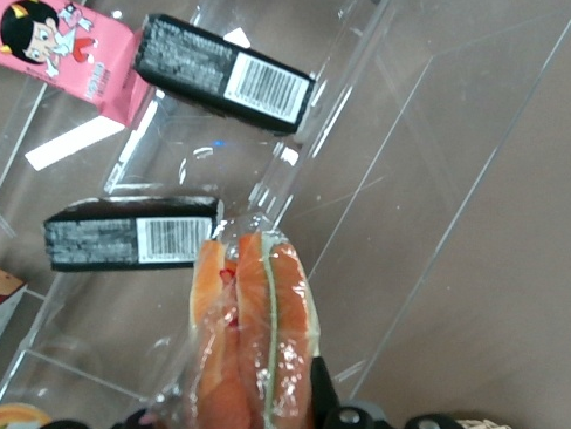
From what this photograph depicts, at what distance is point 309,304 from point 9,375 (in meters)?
0.302

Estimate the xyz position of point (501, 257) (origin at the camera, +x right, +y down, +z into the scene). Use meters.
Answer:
(0.180, 0.036, 0.372)

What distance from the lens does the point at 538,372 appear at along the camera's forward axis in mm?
394

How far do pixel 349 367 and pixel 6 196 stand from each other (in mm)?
296

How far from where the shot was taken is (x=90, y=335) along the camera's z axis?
347 mm

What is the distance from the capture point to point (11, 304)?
296 millimetres

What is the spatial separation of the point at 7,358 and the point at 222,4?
305 mm

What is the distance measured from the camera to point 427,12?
33.3 cm

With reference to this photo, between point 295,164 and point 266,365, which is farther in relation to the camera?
point 295,164

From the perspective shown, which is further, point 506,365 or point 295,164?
point 506,365

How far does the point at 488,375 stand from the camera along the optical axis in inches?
15.33

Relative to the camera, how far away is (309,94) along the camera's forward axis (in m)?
0.196

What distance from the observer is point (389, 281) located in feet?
1.201

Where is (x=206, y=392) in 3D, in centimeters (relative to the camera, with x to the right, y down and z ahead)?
(-2.2, 4.9, 12.4)

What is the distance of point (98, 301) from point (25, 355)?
69 millimetres

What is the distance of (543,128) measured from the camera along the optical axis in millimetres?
357

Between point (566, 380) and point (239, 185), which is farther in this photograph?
point (566, 380)

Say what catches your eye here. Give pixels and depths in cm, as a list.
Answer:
- sandwich (250, 339): 13.5 cm
